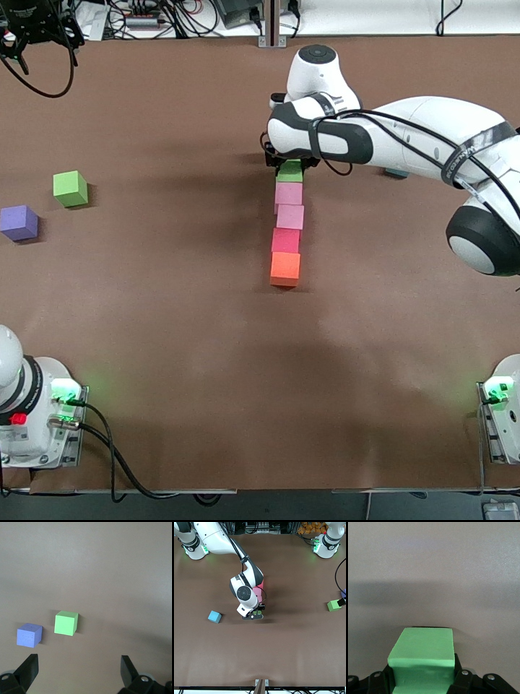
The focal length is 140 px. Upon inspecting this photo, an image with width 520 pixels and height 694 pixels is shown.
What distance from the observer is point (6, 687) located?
0.304 feet

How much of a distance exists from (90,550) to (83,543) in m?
0.031

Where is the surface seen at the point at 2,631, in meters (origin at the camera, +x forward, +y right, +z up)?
(0.545, -0.325, -0.092)

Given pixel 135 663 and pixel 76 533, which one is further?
pixel 135 663

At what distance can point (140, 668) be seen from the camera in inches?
19.85

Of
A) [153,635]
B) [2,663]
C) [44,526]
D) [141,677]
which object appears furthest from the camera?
[2,663]

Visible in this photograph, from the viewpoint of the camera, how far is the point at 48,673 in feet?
1.841

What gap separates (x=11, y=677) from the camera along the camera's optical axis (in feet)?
0.344

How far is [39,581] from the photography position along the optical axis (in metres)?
0.480

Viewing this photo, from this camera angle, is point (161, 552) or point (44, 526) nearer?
point (161, 552)

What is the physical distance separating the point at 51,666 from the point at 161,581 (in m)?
0.498

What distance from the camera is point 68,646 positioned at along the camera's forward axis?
0.522 metres

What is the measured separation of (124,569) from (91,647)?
0.957ft

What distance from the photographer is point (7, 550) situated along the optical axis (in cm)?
47.0

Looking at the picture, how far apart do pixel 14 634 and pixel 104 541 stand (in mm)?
465

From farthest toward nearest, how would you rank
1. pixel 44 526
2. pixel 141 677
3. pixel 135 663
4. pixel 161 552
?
pixel 135 663, pixel 44 526, pixel 161 552, pixel 141 677

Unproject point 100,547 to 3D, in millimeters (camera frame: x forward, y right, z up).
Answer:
(431, 46, 185)

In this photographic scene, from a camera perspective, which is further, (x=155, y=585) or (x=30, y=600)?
(x=30, y=600)

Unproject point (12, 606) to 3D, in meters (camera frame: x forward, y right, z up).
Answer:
(0.514, -0.266, 0.007)

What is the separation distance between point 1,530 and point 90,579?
1.080ft

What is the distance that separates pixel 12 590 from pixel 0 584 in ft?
0.157

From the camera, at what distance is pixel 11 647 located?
0.556m

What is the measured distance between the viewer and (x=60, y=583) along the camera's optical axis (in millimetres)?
473
